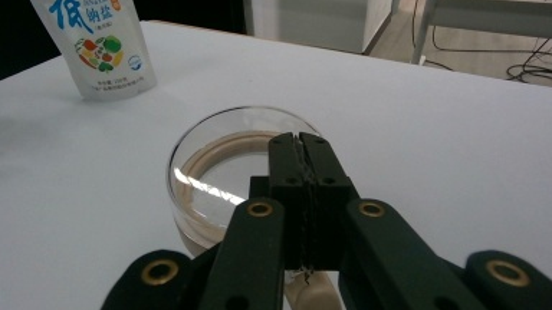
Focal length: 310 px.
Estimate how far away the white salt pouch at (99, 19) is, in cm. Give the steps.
Real size: about 10.1 cm
Edge pixels: (56, 43), (133, 2)
Size in pixels = sqrt((133 - 56)^2 + (43 - 2)^2) = 87 px
Depth = focal length * real size / size in pixels = 310 * 10.1 / 87 = 36.0 cm
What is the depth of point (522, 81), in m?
1.583
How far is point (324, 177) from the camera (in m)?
0.085
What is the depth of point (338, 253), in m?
0.082
